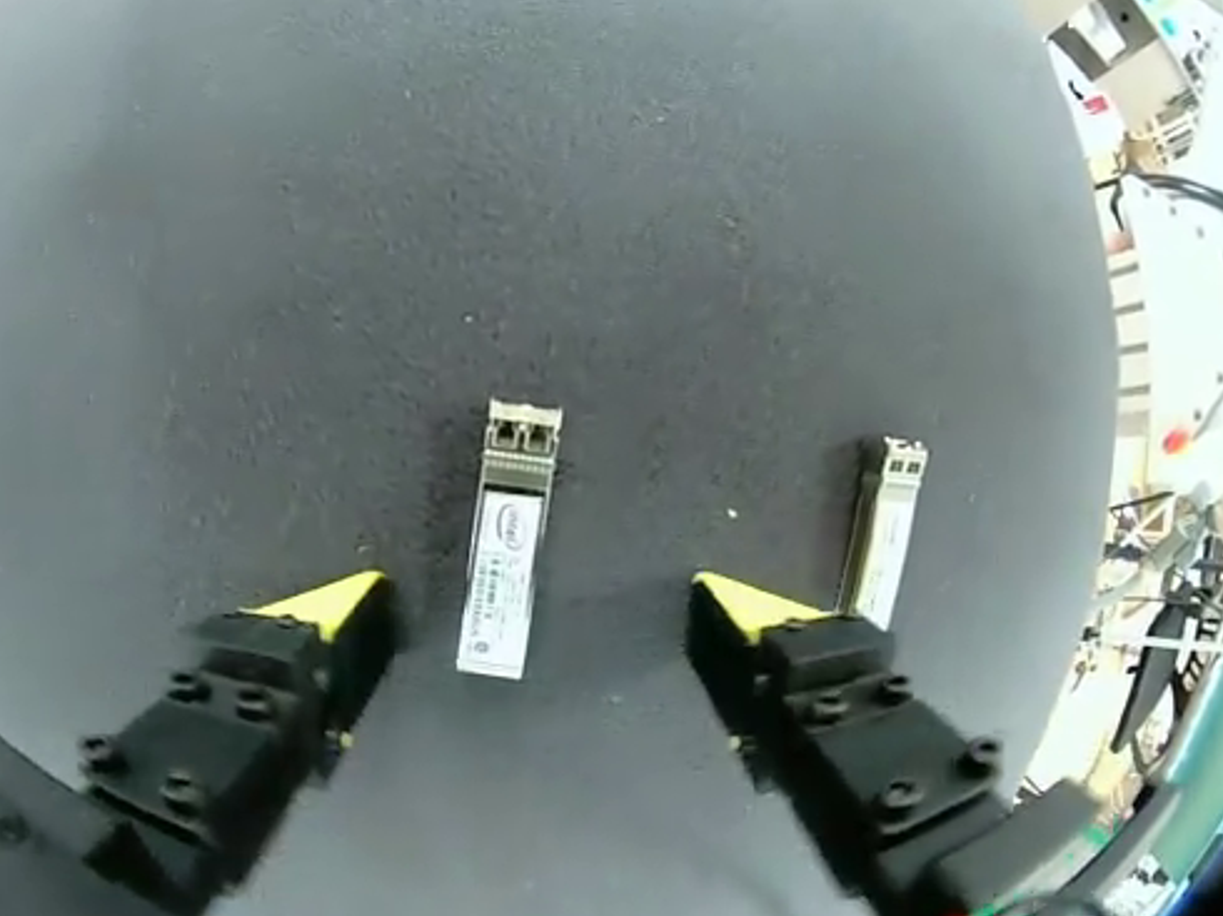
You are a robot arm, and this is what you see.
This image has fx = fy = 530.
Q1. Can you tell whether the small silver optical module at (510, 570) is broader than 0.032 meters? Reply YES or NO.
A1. NO

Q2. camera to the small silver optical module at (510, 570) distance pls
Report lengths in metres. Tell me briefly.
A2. Somewhere near 0.097 meters.

